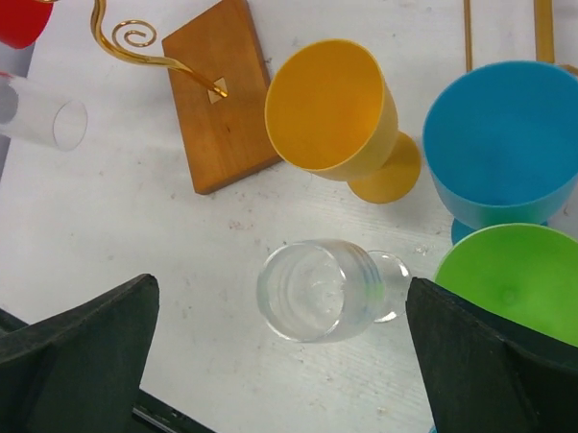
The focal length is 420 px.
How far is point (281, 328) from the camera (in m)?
0.248
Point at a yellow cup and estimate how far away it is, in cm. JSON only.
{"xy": [330, 112], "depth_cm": 32.5}
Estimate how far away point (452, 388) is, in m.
0.108
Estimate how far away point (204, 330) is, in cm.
47.9
